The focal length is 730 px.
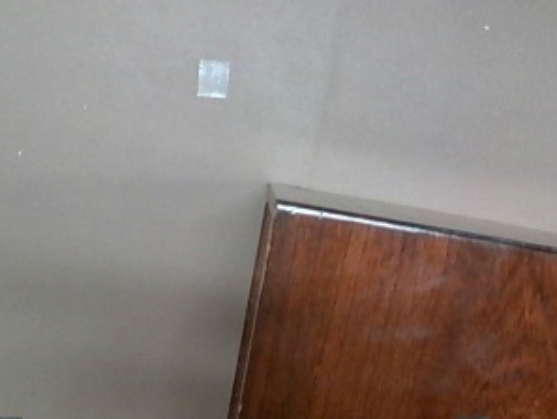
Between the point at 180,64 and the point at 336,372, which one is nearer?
the point at 336,372

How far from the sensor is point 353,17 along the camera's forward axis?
23.22 inches

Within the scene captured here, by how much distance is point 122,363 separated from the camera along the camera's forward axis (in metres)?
0.603

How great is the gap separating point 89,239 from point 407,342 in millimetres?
302

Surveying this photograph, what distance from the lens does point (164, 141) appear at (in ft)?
1.939

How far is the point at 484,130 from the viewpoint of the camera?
0.603 meters

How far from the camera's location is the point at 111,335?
601 mm

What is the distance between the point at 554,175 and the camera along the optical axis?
60.9 cm

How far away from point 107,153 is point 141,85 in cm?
6.1

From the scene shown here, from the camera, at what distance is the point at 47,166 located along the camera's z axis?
58.8 centimetres

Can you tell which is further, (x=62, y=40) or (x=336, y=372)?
(x=62, y=40)

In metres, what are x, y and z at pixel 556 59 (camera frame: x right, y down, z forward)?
(0.233, -0.126, 0.601)

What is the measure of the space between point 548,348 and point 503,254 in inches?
2.28

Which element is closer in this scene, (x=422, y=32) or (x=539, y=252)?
(x=539, y=252)

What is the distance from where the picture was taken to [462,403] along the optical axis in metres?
0.400

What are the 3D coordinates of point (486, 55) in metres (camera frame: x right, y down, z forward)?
(0.173, -0.129, 0.598)

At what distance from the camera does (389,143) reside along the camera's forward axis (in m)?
0.600

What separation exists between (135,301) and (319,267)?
25.4cm

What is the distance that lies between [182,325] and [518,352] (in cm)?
29.2

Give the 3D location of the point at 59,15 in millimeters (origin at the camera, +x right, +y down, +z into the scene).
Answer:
(-177, -156, 578)

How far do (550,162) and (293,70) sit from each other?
0.230 meters
